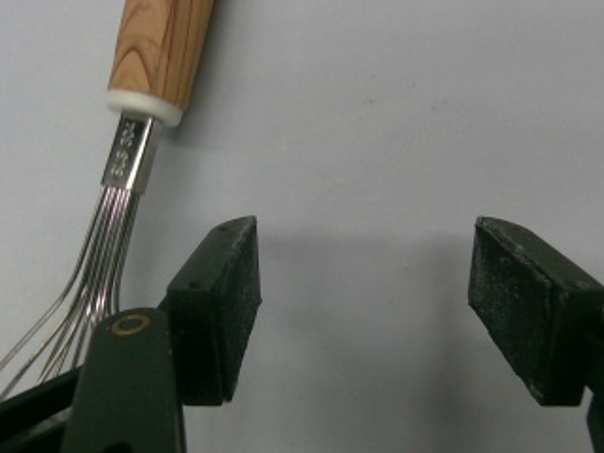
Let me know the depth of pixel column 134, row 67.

10.5 centimeters

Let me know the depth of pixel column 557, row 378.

6.6 centimeters

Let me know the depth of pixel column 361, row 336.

11.8 centimeters

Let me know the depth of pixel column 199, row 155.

12.4 centimeters

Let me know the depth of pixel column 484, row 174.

11.2 centimeters

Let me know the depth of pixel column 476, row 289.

8.9 centimeters

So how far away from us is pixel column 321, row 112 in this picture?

11.8 centimeters

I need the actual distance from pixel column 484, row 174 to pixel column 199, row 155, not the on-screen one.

8.3 centimeters

